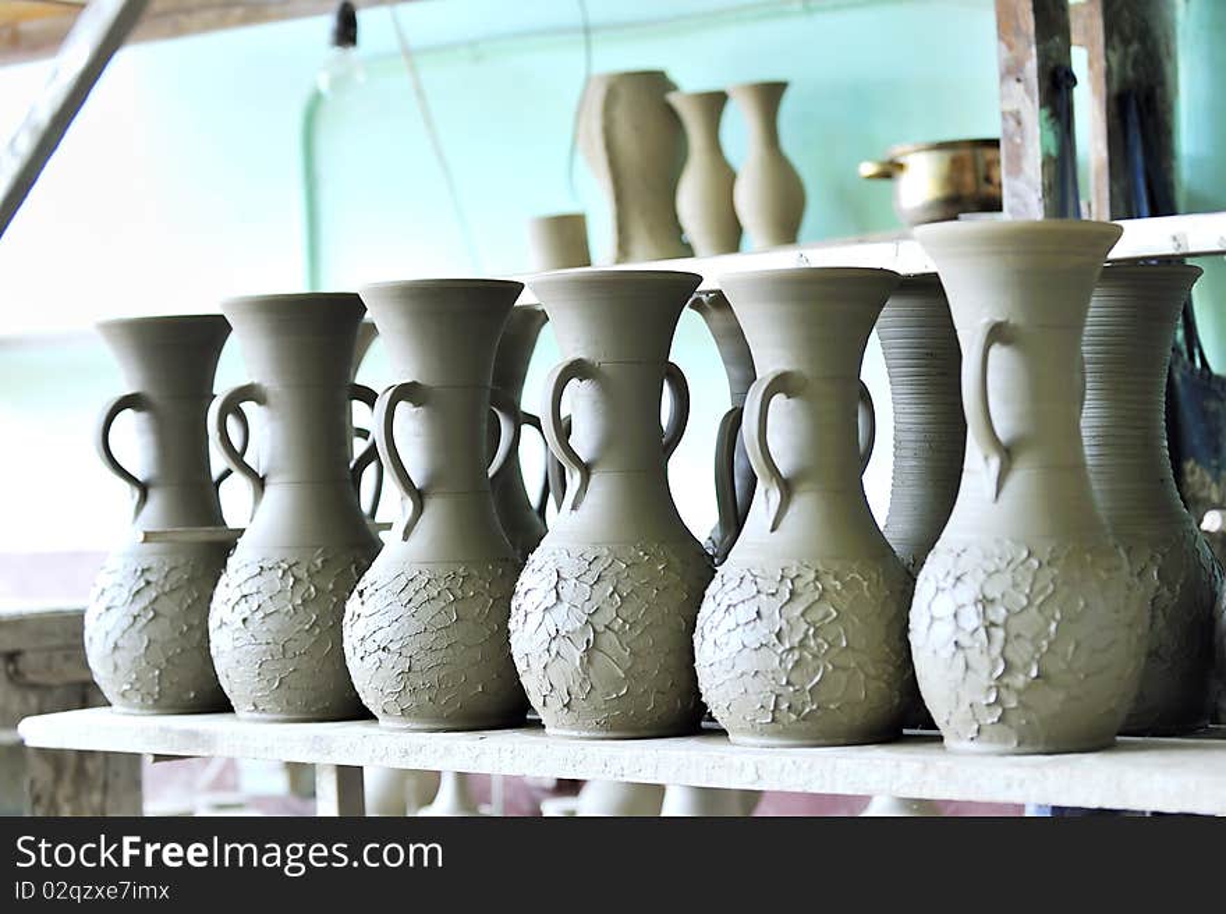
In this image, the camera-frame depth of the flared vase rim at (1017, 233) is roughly 1.72 meters.
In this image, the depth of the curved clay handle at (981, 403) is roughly 1.74 meters.
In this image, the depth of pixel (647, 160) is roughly 3.86 meters.
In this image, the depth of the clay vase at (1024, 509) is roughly 1.74 meters.
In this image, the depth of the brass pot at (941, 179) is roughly 3.31 meters.
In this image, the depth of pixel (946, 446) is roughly 1.92 meters.
